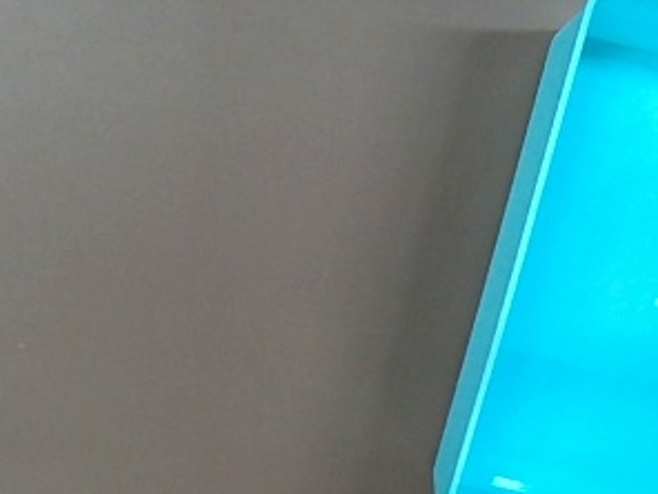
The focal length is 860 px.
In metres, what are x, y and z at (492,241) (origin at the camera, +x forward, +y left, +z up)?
(0.554, -0.104, 0.003)

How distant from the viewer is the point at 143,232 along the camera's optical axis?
1.814 feet

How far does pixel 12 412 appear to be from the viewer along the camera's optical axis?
567 mm

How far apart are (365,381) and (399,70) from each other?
19.8 cm

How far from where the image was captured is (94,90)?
1.781 feet

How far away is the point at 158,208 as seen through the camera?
1.809 ft

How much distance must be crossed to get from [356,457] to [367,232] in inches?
5.96

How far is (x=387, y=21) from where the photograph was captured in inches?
21.19

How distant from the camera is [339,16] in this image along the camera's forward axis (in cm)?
53.8

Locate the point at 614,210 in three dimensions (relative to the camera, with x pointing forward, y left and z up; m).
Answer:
(0.551, -0.180, 0.022)

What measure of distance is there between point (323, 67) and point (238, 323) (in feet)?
0.56

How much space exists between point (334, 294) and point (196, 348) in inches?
3.83

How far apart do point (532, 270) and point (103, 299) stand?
27.8 cm

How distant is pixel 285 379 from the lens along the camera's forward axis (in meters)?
0.56

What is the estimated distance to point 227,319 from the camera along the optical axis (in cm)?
56.0

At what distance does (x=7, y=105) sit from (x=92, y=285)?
123 millimetres

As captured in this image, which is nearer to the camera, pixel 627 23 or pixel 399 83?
pixel 627 23

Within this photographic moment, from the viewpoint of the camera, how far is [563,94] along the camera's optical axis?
400mm

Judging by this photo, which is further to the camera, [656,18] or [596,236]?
[596,236]

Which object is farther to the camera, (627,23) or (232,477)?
(232,477)

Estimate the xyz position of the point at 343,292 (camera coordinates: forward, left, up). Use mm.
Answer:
(557, -9, -30)
